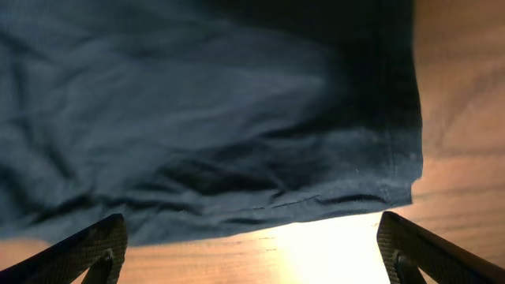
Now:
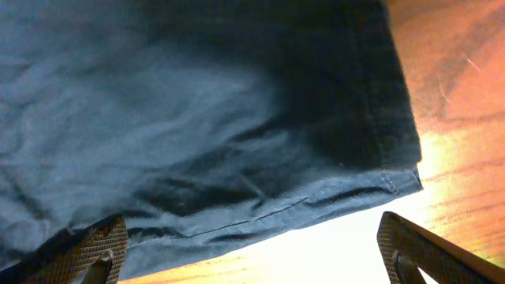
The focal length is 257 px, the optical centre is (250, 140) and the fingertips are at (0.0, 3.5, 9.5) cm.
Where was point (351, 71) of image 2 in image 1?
[376, 96]
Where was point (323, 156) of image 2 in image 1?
[343, 162]
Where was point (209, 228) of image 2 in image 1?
[227, 209]
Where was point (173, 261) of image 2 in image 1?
[185, 235]
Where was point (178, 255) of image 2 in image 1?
[191, 231]
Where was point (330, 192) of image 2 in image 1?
[337, 194]
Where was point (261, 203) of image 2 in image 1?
[281, 193]
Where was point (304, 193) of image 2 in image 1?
[319, 190]
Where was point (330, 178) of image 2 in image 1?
[344, 181]
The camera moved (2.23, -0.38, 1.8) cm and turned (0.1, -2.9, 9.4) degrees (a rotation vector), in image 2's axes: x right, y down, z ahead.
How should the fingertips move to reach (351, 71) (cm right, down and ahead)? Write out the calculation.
In image 1: (376, 96)
Lens distortion: small
Corrected for the turn = (376, 96) rotated by (-0.1, 2.9, -9.4) degrees = (383, 74)
Parallax in x = 383 − 351 = 32 px
Pixels from centre = 383 − 250 = 133 px
Depth = (focal length × move right − pixels from centre × move ahead) ÷ parallax = (257 × 2.23 − 133 × 1.8) ÷ 32 = (573.11 − 239.4) ÷ 32 = 333.71 ÷ 32 = 10.4 cm
Right of the camera = (x − centre x) × depth ÷ focal length = (351 − 250) × 10.4 ÷ 257 = 4.1 cm
Down from the camera = (y − centre y) × depth ÷ focal length = (71 − 140) × 10.4 ÷ 257 = -2.8 cm
From the fingertips = (right, down, depth) − fingertips = (4.1, -2.8, 10.4) − (0.0, 3.5, 9.5) = (4.1, -6.3, 0.9) cm
Between the fingers? no
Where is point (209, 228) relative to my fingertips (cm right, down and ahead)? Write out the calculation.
In image 1: (227, 209)
Lens distortion: small
Corrected for the turn = (227, 209) rotated by (-0.1, 2.9, -9.4) degrees = (252, 211)
Parallax in x = 252 − 209 = 43 px
Pixels from centre = 252 − 250 = 2 px
Depth = (focal length × move right − pixels from centre × move ahead) ÷ parallax = (257 × 2.23 − 2 × 1.8) ÷ 43 = (573.11 − 3.6) ÷ 43 = 569.51 ÷ 43 = 13.2 cm
Right of the camera = (x − centre x) × depth ÷ focal length = (209 − 250) × 13.2 ÷ 257 = -2.1 cm
Down from the camera = (y − centre y) × depth ÷ focal length = (228 − 140) × 13.2 ÷ 257 = 4.5 cm
From the fingertips = (right, down, depth) − fingertips = (-2.1, 4.5, 13.2) − (0.0, 3.5, 9.5) = (-2.1, 1.0, 3.7) cm
Between the fingers? no
